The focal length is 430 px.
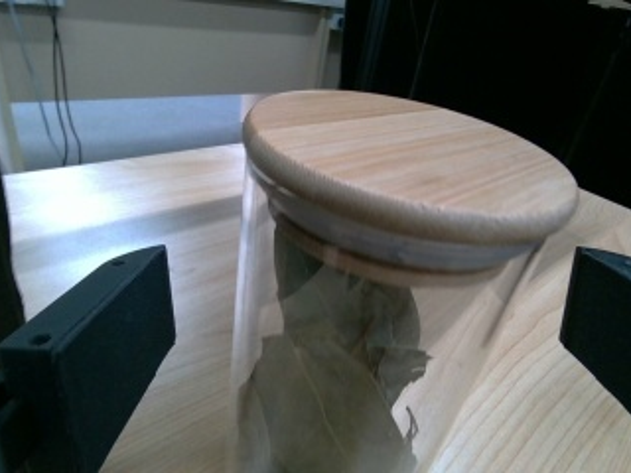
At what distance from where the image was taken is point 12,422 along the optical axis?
0.058m

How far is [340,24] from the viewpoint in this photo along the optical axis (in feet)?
5.703

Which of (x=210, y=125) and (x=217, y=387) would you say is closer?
(x=217, y=387)

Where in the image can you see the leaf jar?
(373, 296)

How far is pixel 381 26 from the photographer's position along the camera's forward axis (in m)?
1.422

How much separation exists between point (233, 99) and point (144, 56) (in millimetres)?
358

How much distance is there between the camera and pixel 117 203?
33.8 cm

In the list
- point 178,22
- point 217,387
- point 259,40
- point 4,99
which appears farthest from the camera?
point 259,40

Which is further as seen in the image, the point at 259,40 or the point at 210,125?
the point at 210,125

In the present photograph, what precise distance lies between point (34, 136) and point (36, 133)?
0.66 inches

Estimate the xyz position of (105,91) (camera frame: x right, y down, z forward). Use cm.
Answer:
(-66.4, -45.9, 136.7)

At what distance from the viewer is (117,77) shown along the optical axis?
1.363m

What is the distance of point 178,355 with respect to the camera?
221mm

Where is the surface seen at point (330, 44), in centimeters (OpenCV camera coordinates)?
(6.2, -79.1, 175.9)

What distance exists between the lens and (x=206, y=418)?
19.3cm

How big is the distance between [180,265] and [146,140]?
1.887 meters

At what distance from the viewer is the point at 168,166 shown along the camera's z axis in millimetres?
407

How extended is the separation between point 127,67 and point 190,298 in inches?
53.07
